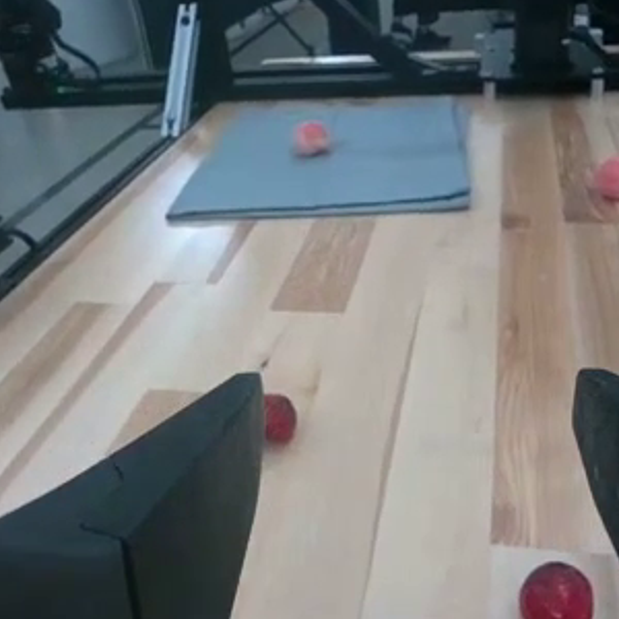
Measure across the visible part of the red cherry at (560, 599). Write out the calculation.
Physical size: about 2.3 cm
Opposite edges: (520, 599), (593, 599)
Size in pixels = 593 - 520 = 73 px
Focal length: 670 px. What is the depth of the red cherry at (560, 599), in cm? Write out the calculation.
Distance from the camera = focal length * physical size / size in pixels = 670 * 2.3 / 73 = 21.1 cm
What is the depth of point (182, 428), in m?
0.082
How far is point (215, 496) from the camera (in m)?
0.079
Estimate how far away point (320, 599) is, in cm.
23.9
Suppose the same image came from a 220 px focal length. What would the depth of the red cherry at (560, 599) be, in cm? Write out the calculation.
Distance from the camera = focal length * physical size / size in pixels = 220 * 2.3 / 73 = 6.9 cm
